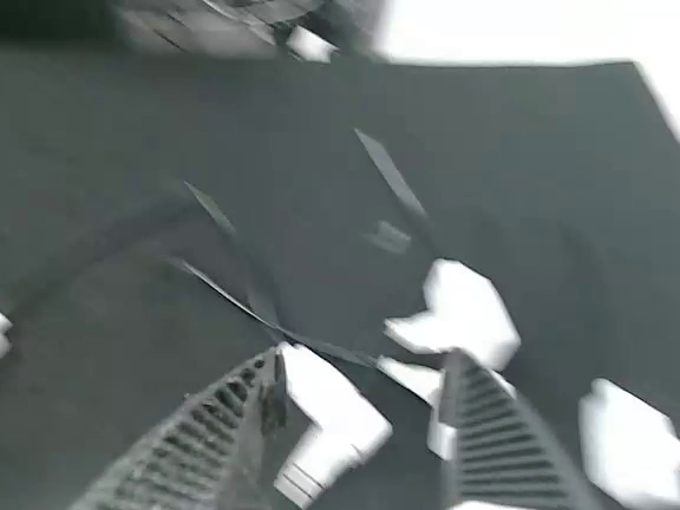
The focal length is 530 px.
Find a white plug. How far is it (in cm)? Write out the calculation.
Position in the image: (465, 318)
Edge pixels: (439, 352), (487, 280)
Size in pixels = sqrt((487 - 439)^2 + (352 - 280)^2) = 87 px
Physical size: about 5.1 cm
Distance = focal length * physical size / size in pixels = 530 * 5.1 / 87 = 31.1 cm
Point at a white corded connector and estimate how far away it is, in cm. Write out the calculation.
Position in the image: (635, 459)
Edge pixels: (606, 491), (661, 413)
Size in pixels = sqrt((661 - 606)^2 + (491 - 413)^2) = 95 px
Physical size: about 5.3 cm
Distance = focal length * physical size / size in pixels = 530 * 5.3 / 95 = 29.6 cm
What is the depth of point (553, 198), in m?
0.378
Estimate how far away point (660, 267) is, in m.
0.364
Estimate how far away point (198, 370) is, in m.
0.291
